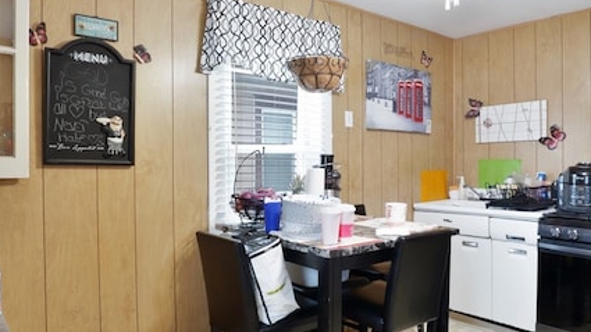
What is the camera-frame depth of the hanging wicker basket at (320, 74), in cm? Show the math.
Edges: (287, 66), (347, 66)
Actual size across the line of sight ≈ 27.9 cm
Size in the image = 347 - 287 = 60 px
Focal length ≈ 450 px
Distance from the camera = focal length * actual size / size in the image = 450 * 27.9 / 60 = 209.2 cm
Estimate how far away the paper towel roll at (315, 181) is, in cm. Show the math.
Edges: (315, 166), (315, 196)
Actual size across the line of sight ≈ 16.4 cm
Size in the image = 196 - 166 = 30 px
Distance from the camera = focal length * actual size / size in the image = 450 * 16.4 / 30 = 246.0 cm
